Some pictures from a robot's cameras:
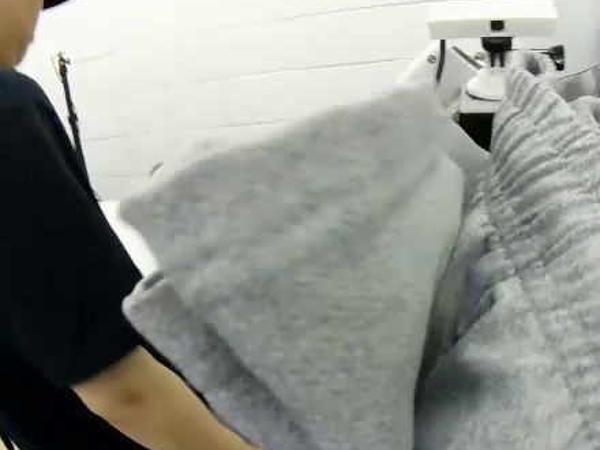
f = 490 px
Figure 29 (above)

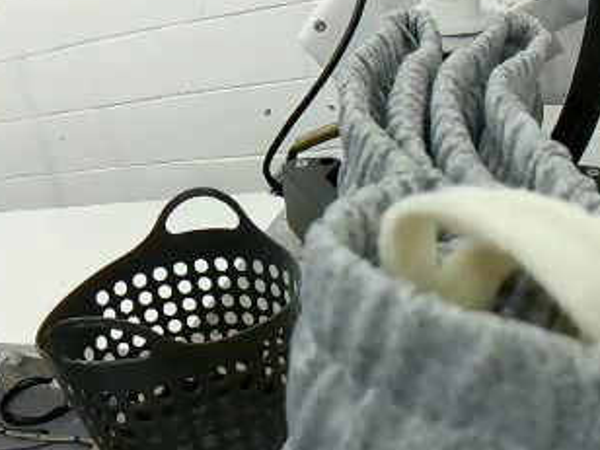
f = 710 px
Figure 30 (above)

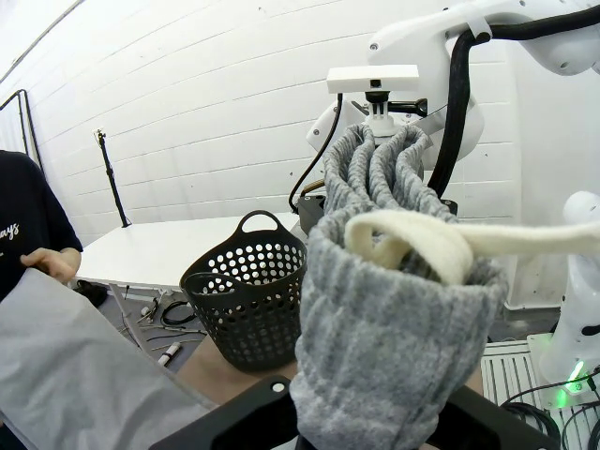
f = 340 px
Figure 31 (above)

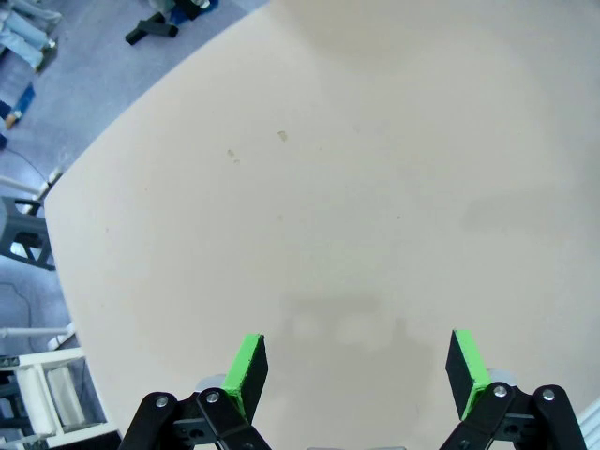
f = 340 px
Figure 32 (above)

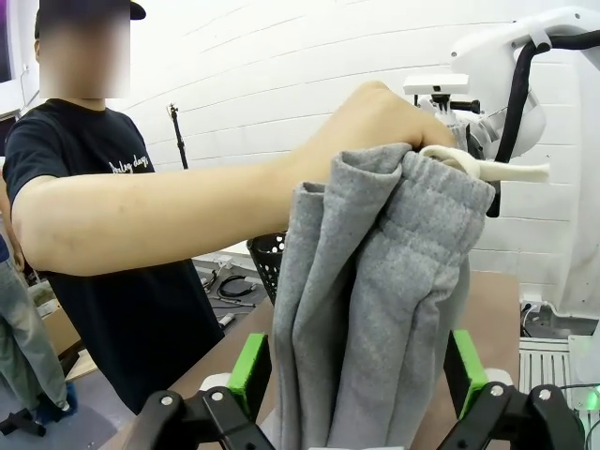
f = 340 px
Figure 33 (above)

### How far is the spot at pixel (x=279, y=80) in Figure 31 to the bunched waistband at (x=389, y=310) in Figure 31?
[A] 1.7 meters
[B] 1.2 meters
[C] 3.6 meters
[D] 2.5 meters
[A]

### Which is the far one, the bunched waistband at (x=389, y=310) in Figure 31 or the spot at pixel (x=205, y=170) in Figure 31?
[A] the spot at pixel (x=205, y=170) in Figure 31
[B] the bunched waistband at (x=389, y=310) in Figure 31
[A]

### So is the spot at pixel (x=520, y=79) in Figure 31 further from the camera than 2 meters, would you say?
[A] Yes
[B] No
[B]

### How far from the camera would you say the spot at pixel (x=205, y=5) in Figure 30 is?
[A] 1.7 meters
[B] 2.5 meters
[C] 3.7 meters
[A]

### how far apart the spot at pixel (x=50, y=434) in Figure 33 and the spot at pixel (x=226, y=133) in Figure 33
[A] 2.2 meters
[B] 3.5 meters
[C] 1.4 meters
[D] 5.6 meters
[A]

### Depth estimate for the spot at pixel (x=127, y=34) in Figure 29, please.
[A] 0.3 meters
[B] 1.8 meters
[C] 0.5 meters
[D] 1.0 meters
[B]

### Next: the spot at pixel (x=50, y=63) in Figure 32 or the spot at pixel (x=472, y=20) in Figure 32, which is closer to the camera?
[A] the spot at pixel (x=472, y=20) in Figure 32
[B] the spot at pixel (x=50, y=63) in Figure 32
[A]

